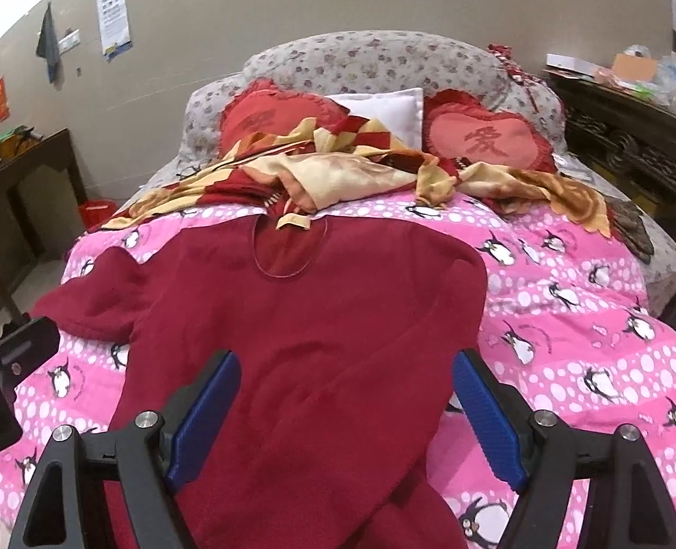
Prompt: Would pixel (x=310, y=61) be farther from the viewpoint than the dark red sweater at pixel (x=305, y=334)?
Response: Yep

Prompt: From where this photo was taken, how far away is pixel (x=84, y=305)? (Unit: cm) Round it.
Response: I'd say 36 cm.

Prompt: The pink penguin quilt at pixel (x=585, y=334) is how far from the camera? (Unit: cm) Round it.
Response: 31 cm.

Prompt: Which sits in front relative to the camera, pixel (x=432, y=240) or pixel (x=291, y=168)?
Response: Pixel (x=432, y=240).

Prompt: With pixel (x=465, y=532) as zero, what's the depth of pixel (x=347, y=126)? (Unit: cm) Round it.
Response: by 43 cm

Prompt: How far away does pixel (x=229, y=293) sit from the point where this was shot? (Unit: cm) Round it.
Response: Its depth is about 37 cm.

